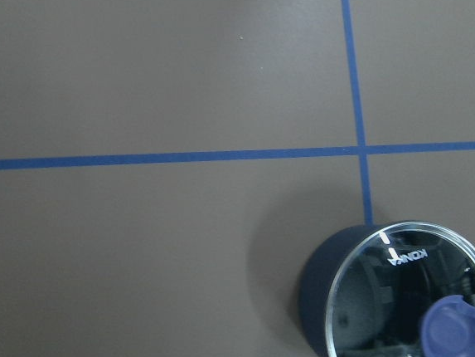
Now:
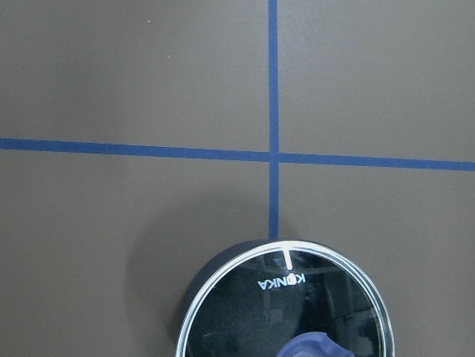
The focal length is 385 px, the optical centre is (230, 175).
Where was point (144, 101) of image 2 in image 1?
[245, 110]
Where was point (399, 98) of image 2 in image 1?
[465, 86]
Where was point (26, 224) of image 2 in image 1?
[158, 229]
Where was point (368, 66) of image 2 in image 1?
[435, 60]
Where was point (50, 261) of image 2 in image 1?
[182, 259]
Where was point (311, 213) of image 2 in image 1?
[399, 198]
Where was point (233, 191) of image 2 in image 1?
[330, 184]
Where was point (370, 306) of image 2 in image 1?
[474, 274]
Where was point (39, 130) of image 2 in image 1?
[159, 145]
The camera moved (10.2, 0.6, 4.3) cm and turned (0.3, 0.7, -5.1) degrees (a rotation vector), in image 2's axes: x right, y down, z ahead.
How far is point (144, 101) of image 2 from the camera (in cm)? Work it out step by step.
In image 1: (245, 110)
Lens distortion: small
Corrected for the turn = (245, 110) rotated by (-0.3, -0.7, 5.1) degrees = (246, 113)
Shift in x = 246 - 144 = 102 px
Pixels from centre = 246 - 230 = 16 px
Depth = (focal length * move right - pixels from centre * move ahead) / shift = (385 * 10.2 - 16 * 4.3) / 102 = (3927 - 68.8) / 102 = 3858.2 / 102 = 37.8 cm
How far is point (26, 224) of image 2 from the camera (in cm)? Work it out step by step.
In image 1: (158, 229)
Lens distortion: small
Corrected for the turn = (158, 229) rotated by (-0.3, -0.7, 5.1) degrees = (148, 224)
Shift in x = 148 - 26 = 122 px
Pixels from centre = 148 - 230 = -82 px
Depth = (focal length * move right - pixels from centre * move ahead) / shift = (385 * 10.2 - (-82) * 4.3) / 122 = (3927 - (-352.6)) / 122 = 4279.6 / 122 = 35.1 cm
